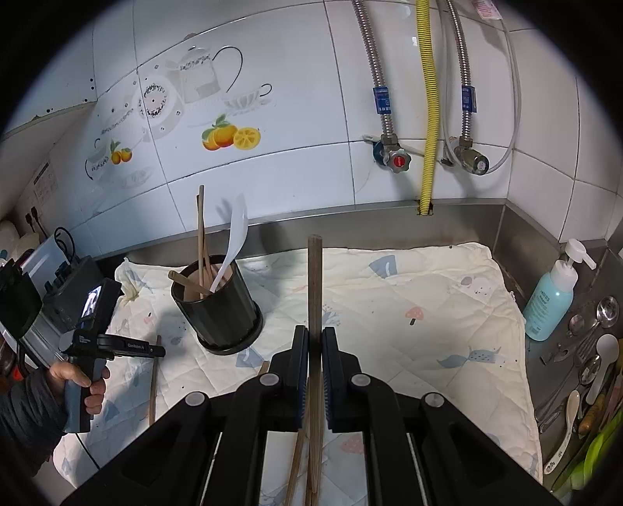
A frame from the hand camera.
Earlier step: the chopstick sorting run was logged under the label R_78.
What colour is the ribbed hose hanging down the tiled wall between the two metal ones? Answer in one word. Yellow
dist the point at 222,308 to the white spoon at 233,241? about 3.6 inches
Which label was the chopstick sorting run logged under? The chopstick sorting run was logged under the label R_78.
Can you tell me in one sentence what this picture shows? A black gripper holds a thin wooden stick over a quilted cloth with a dark cup of utensils on it, while a hand holds another device at the left and a tiled wall stands behind.
What's the length of the vector from the cream quilted cloth at 428,311 to the white tiled wall at 311,117? about 13.3 inches
Is the point at 222,308 located more distant from the camera compared to the counter at 505,222? Yes or no? no
